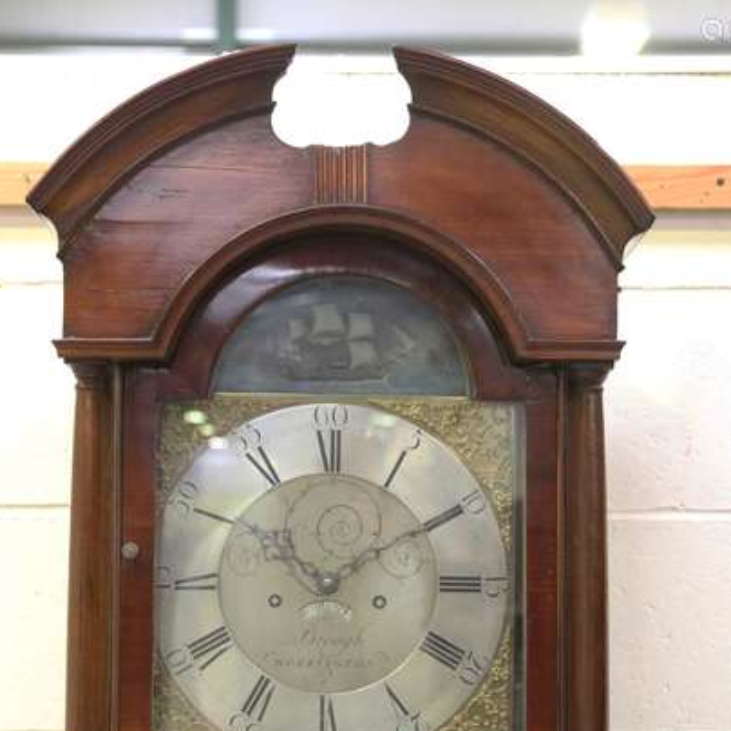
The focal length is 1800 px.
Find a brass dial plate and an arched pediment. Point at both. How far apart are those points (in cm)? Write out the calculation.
Brass dial plate: pixel (350, 587), depth ≈ 154.7 cm
Arched pediment: pixel (257, 181), depth ≈ 152.9 cm
Gap across the image ≈ 35.4 cm
Depth gap = 154.7 - 152.9 = 1.8 cm
Total distance = √(gap across the image² + depth gap²) = √(35.4² + 1.8²) = 35.4 cm
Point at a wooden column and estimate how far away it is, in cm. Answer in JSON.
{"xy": [588, 592], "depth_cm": 152.7}
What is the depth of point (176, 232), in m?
1.53
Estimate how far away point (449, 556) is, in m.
1.55
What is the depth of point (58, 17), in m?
1.94
